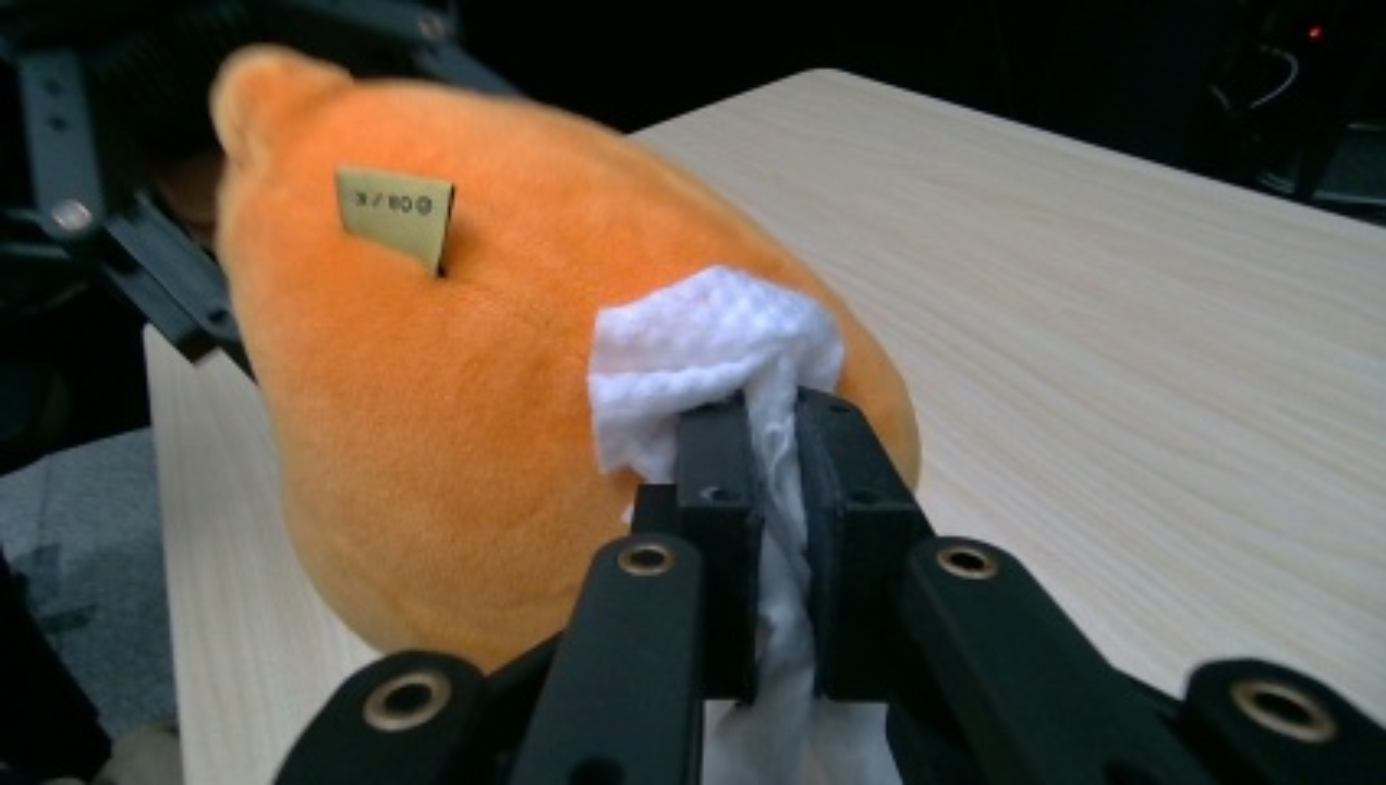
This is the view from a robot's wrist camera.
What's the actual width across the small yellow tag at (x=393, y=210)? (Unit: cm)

1 centimetre.

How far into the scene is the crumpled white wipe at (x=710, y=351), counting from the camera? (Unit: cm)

10 centimetres.

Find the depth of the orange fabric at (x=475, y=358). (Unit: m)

0.10 metres.

